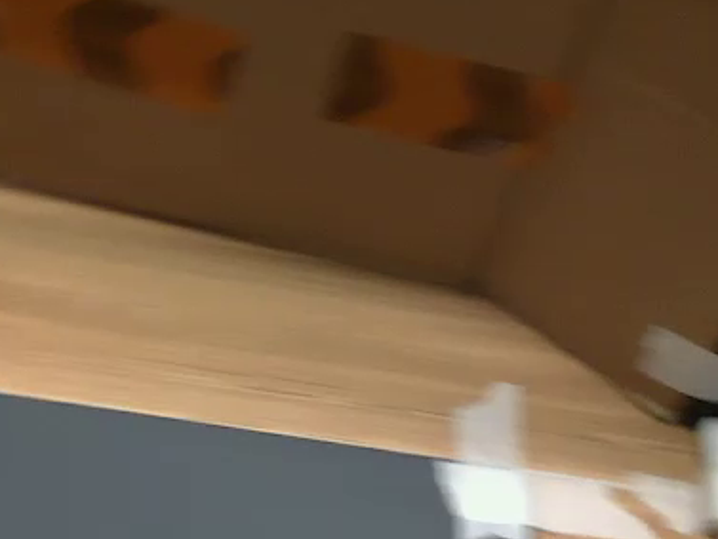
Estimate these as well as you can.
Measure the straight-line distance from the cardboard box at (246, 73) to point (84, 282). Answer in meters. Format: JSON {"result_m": 0.132}
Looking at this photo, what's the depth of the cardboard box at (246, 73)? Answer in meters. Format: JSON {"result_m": 0.533}
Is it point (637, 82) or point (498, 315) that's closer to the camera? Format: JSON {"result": "point (637, 82)"}
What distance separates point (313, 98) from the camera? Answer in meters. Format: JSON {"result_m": 0.539}
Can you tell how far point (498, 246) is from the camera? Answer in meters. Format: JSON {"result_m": 0.595}
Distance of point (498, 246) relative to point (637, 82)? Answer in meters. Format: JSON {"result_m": 0.127}
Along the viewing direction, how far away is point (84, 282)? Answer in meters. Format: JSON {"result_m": 0.563}
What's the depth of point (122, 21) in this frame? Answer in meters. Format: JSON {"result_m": 0.521}
